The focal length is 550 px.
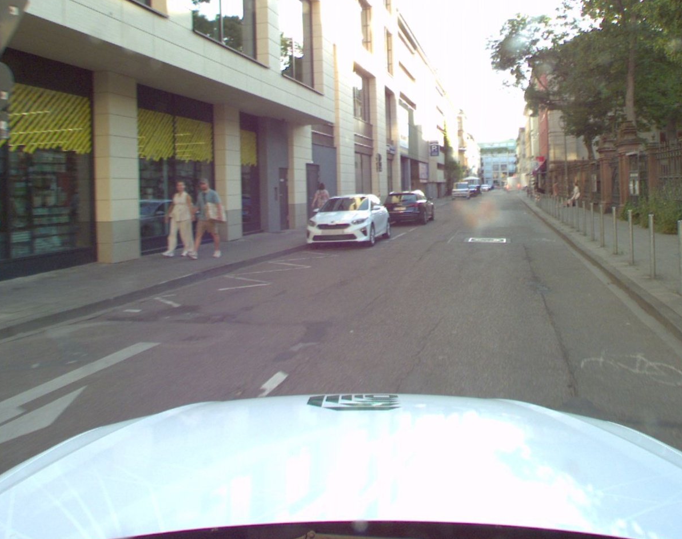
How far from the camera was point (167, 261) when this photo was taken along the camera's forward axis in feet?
37.3

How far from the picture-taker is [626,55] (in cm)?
2386

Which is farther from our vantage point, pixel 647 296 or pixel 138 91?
pixel 138 91

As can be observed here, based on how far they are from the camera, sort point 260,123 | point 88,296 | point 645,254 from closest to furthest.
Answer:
1. point 88,296
2. point 645,254
3. point 260,123

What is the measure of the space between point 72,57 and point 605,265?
10262 millimetres

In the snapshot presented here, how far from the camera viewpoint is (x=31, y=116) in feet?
30.7

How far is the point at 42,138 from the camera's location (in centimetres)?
967

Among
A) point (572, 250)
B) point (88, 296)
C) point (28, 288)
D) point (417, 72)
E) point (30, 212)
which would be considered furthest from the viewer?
point (417, 72)

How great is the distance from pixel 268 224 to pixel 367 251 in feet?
20.0

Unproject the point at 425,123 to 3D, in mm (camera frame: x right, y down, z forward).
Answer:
(8661, -14932, 55470)

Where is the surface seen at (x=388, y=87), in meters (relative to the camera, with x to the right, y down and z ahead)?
(3.20, -12.25, 36.34)

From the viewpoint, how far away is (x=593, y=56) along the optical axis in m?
23.0

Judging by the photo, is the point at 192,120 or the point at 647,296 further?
the point at 192,120

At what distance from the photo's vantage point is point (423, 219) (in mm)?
23478

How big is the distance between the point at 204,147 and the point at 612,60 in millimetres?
20236

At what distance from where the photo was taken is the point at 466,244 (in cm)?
1457

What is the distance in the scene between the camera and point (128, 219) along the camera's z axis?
1150 centimetres

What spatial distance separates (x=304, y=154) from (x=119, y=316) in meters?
14.6

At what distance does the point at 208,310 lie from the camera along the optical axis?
7.51 m

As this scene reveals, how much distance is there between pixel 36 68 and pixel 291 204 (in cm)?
1156

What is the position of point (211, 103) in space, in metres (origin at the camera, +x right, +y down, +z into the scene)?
(-3.61, -4.56, 14.88)

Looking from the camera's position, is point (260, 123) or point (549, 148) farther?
point (549, 148)

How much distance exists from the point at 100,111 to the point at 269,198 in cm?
810
